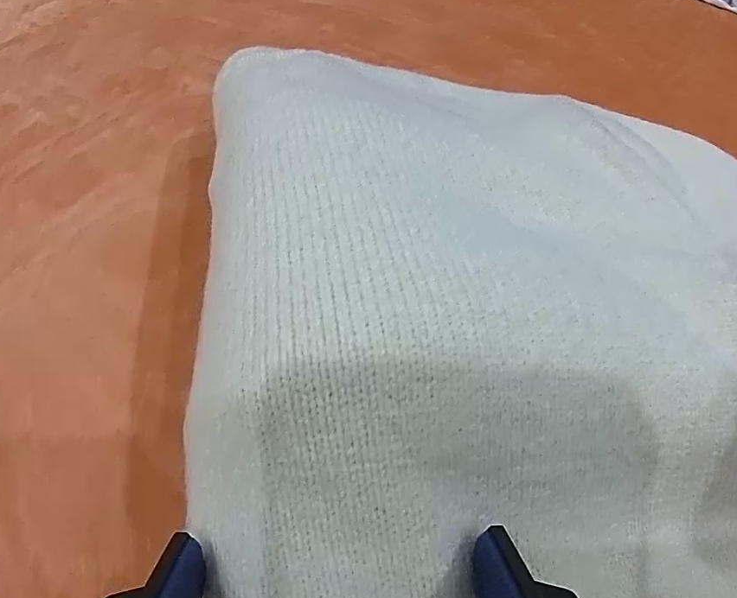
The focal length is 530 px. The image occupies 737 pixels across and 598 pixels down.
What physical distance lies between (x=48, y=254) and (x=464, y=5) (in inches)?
17.15

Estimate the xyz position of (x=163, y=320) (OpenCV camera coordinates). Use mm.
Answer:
(-80, 6, 201)

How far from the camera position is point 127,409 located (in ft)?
0.564

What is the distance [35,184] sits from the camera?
26.2 centimetres

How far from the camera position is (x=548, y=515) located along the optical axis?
0.114 meters

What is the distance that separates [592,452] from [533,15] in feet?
1.621

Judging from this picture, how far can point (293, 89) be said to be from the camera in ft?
0.603

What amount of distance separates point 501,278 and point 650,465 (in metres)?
0.062

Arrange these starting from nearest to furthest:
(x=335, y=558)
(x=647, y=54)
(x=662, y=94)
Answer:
(x=335, y=558), (x=662, y=94), (x=647, y=54)

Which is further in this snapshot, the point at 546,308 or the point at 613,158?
the point at 613,158

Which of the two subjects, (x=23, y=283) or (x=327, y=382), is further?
(x=23, y=283)

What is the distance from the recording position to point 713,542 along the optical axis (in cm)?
12.1

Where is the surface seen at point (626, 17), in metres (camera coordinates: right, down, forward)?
(0.314, -0.364, 0.542)

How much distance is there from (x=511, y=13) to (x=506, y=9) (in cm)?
1.1

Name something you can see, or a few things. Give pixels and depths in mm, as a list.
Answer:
- folded cream knit garment [473, 365]: 115 mm

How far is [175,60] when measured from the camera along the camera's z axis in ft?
1.182

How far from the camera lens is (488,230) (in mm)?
145

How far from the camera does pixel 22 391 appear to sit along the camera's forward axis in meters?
0.176
